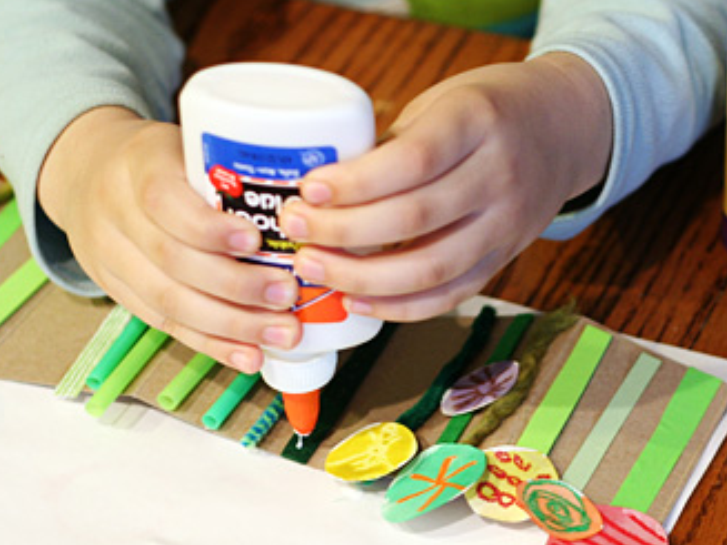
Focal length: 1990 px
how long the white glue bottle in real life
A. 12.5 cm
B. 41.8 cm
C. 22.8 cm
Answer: A
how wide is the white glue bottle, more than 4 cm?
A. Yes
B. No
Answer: A
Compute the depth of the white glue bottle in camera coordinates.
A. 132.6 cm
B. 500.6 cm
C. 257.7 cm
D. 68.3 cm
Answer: D
